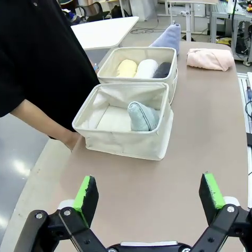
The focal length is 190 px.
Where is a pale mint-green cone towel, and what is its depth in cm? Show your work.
Location: (142, 115)
Edges: (143, 104), (143, 131)
Span in pixels = 131 − 104 = 27 px
Physical span ≈ 7.4 cm
Depth = focal length × physical span / span in pixels = 190 × 7.4 / 27 = 52.1 cm
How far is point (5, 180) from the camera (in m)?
1.664
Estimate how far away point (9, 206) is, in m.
1.462
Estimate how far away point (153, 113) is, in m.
0.577
